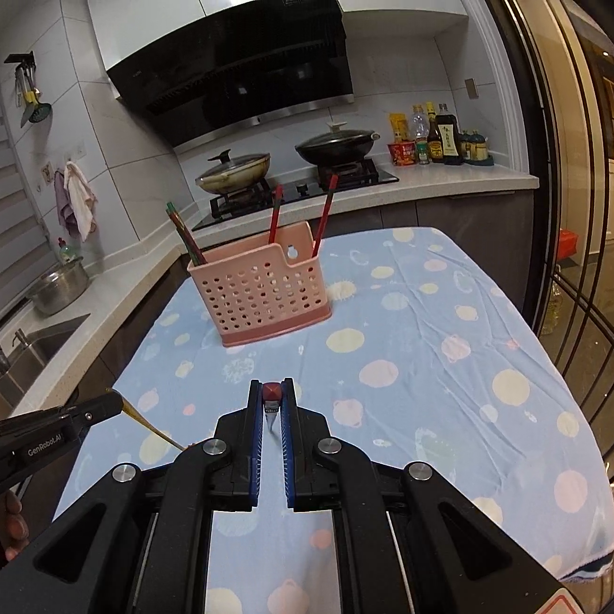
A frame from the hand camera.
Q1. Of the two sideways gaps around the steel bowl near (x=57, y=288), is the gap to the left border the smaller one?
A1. yes

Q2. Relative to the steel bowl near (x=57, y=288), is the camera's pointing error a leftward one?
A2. no

